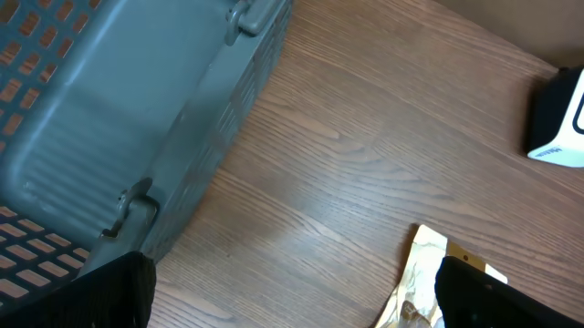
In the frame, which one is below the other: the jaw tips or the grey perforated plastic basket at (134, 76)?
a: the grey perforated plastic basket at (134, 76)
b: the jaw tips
b

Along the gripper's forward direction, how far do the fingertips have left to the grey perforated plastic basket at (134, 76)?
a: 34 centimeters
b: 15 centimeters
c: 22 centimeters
a

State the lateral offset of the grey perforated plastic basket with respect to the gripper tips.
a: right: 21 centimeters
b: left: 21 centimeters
b

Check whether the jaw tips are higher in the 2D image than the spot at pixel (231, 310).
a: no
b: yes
b

